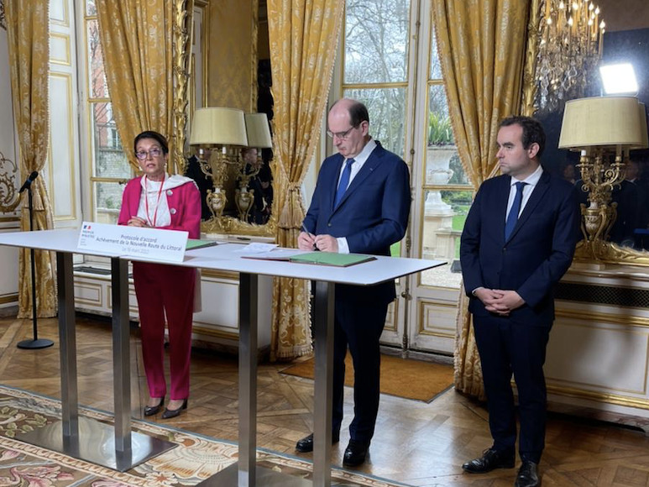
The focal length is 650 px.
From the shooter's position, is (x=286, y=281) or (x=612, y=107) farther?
(x=286, y=281)

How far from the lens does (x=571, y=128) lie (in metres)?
3.20

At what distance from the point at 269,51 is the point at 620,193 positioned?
95.6 inches

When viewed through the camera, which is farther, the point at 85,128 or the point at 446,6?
the point at 85,128

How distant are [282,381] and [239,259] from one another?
1.83m

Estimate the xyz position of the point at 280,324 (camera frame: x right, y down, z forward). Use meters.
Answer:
(-0.30, 0.54, 4.34)

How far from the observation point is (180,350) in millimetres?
3403

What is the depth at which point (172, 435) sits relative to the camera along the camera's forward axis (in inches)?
123

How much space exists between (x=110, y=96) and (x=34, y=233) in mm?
2131

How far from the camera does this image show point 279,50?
13.8 ft

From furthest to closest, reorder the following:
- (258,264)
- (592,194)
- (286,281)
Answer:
(286,281) > (592,194) > (258,264)

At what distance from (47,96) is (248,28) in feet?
6.25

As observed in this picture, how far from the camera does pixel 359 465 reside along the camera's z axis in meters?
2.84

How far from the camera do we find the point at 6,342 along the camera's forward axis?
475 cm

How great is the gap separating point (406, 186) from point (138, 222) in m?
1.25

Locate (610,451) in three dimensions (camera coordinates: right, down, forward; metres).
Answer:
(1.34, 0.98, 3.05)

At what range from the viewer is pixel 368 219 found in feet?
9.15

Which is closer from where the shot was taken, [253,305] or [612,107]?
[253,305]

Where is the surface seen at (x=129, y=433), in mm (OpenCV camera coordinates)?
(-872, 852, 2905)

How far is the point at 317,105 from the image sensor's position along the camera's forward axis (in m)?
4.12

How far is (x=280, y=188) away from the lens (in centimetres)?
432

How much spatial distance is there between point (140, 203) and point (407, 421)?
5.84 feet

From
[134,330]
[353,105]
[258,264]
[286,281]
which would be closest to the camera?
[258,264]
